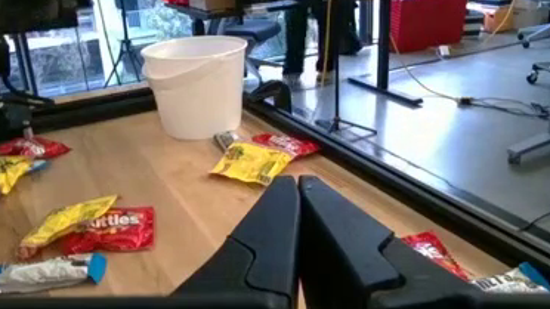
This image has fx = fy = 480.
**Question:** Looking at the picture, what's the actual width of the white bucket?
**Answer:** 12 centimetres

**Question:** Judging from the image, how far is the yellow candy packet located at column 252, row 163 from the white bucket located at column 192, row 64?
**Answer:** 15 centimetres

